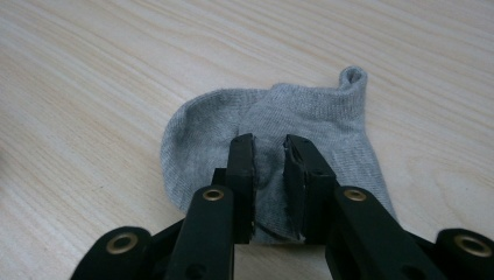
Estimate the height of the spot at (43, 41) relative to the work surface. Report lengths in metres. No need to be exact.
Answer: 0.00 m
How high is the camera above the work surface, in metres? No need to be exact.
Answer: 0.11 m
